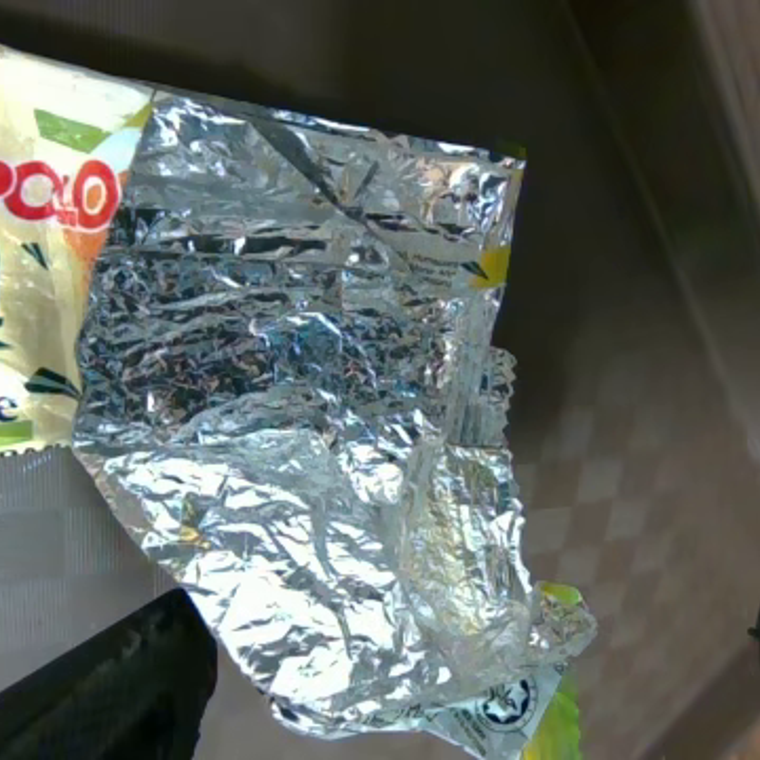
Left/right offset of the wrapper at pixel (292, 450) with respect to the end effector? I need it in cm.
Left: 2.5 centimetres
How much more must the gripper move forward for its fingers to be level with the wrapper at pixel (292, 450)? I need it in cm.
0.8 centimetres
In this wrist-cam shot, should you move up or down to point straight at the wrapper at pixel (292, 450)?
Up
